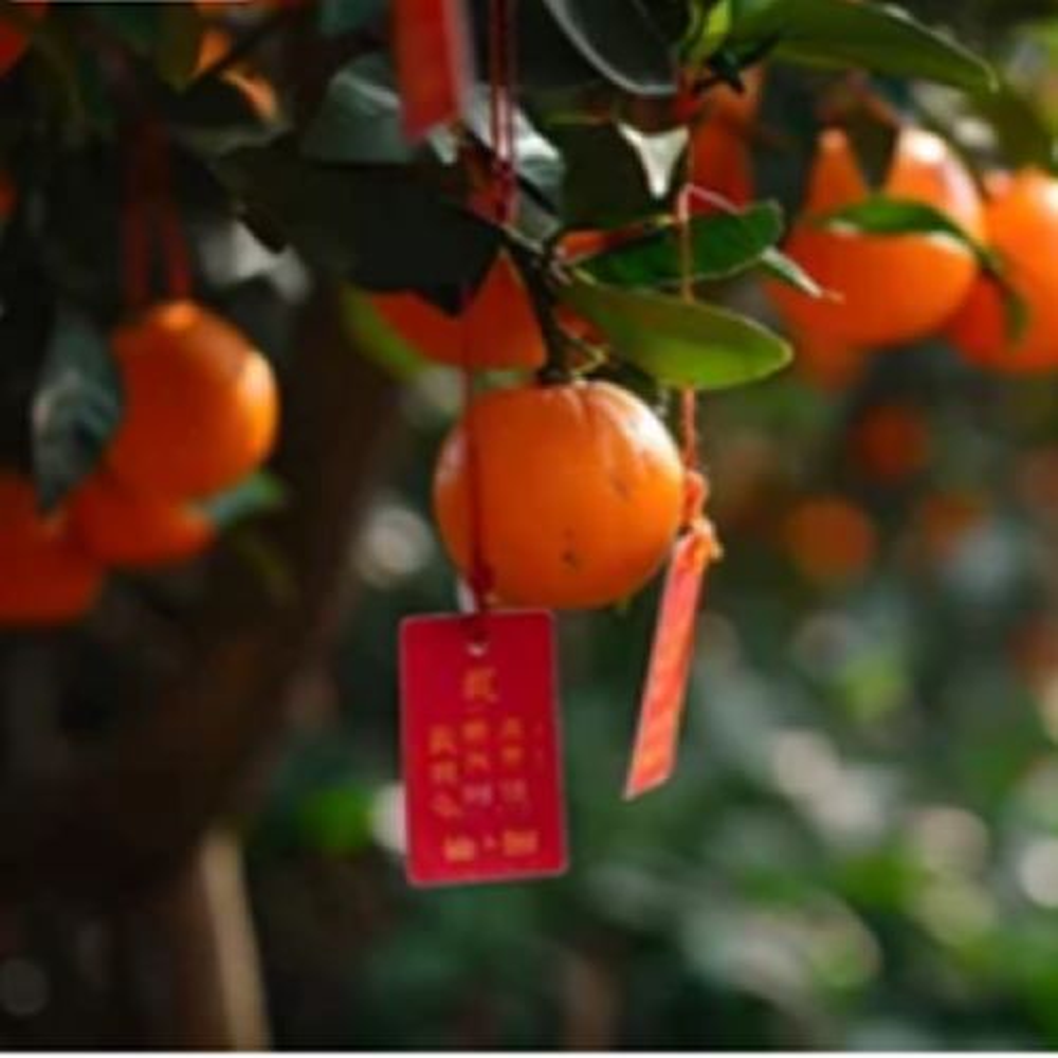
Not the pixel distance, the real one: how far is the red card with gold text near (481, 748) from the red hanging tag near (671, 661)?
The distance separating the red card with gold text near (481, 748) and the red hanging tag near (671, 661) is roughly 5.7 cm.

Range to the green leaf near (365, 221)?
The estimated depth of the green leaf near (365, 221) from the camera is 115.9 cm.

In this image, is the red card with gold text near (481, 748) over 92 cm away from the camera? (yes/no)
yes

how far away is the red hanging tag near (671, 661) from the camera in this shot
From the look of it, the red hanging tag near (671, 661) is 116.6 cm from the camera.

